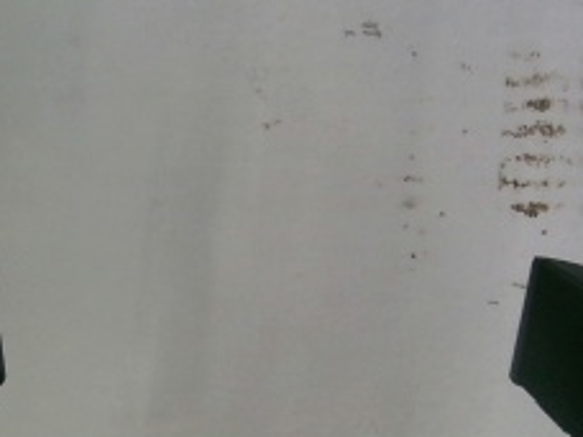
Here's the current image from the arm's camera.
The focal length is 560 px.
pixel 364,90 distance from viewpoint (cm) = 24.3
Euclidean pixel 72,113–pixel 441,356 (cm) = 18.5
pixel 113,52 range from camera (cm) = 22.1
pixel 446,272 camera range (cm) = 24.9
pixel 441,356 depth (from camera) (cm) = 24.7
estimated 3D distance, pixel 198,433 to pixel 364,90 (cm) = 15.9
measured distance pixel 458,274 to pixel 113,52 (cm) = 17.2
